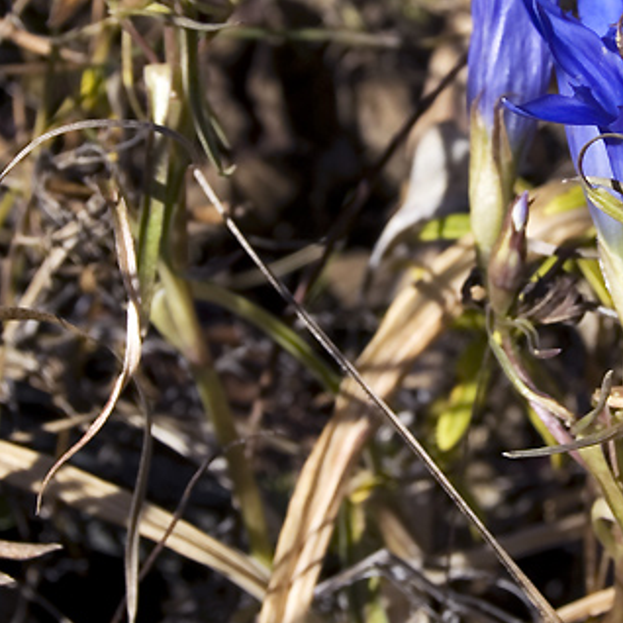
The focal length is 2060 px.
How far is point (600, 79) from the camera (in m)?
0.29
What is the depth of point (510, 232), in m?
0.33
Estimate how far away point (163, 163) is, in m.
0.34
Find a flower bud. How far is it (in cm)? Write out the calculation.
Position in the image: (510, 257)
Opposite edges: (498, 314), (522, 191)
Size in the image = √((522 - 498)² + (314 - 191)²) = 125 px
Real size ≈ 2.0 cm
Depth = focal length × real size / size in the image = 2060 × 2.0 / 125 = 33.0 cm
